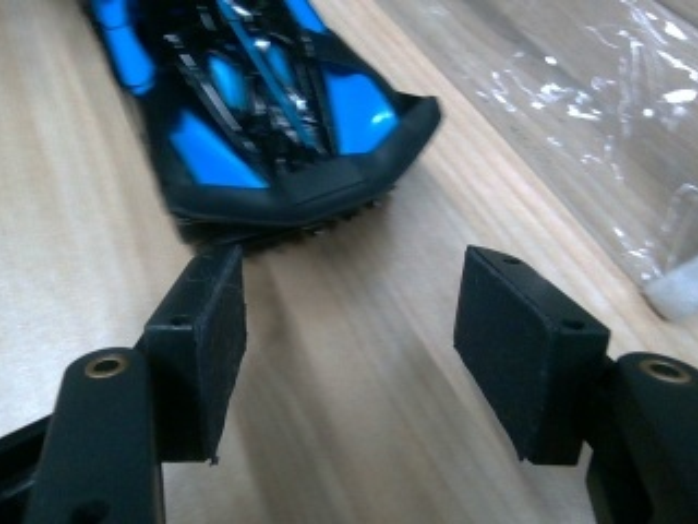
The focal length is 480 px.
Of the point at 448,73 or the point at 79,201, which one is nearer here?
the point at 79,201

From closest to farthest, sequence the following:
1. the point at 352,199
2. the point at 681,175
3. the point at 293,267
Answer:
the point at 352,199 < the point at 293,267 < the point at 681,175

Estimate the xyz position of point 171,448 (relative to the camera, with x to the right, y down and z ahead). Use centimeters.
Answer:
(-2.6, 2.7, 6.7)

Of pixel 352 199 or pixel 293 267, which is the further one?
pixel 293 267

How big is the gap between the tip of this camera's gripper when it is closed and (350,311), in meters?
0.01

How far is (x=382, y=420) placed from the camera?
11.1 centimetres

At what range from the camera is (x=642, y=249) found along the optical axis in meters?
0.14

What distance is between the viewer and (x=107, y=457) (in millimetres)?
48

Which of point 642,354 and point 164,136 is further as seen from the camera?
point 164,136

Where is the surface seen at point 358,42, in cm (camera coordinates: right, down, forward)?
(0.3, -8.1, 17.5)

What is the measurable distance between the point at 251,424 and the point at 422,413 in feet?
0.13

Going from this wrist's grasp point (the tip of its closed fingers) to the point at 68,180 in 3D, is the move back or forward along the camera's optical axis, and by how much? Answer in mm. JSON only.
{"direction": "forward", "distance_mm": 20}

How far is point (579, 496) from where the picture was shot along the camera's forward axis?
4.28 inches

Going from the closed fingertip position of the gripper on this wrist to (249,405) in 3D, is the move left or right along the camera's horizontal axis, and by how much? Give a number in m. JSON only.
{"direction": "left", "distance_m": 0.021}

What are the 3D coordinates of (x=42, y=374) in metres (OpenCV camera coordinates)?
(-0.073, 0.027, 0.105)

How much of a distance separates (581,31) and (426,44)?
63 millimetres

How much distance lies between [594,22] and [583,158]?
0.242ft

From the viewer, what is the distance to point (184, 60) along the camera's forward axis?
104 mm

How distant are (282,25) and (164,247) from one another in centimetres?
6.5

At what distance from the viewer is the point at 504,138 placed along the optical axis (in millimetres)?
159

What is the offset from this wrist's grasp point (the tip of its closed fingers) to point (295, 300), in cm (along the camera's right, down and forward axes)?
(-1.2, 0.4, 1.0)

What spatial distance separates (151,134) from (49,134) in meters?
0.07

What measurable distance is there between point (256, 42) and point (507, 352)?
3.33 inches

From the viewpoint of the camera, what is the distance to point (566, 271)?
0.14m

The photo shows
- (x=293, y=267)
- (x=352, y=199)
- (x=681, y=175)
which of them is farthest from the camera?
(x=681, y=175)

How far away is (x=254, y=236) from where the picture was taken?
11.6 cm

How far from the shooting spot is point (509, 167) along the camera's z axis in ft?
0.50
